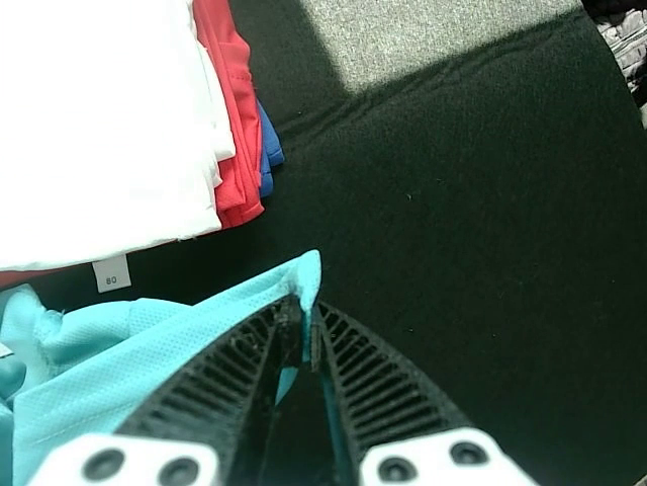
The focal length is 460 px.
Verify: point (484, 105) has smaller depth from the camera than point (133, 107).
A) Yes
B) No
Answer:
B)
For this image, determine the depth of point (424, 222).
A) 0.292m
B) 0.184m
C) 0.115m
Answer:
A)
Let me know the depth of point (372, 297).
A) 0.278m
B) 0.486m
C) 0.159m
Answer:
A)
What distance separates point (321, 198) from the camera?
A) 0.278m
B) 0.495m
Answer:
A)
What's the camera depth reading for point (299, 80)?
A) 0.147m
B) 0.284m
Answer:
B)
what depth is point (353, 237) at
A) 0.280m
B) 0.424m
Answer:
A)
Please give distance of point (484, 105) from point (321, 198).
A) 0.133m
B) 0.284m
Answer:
A)
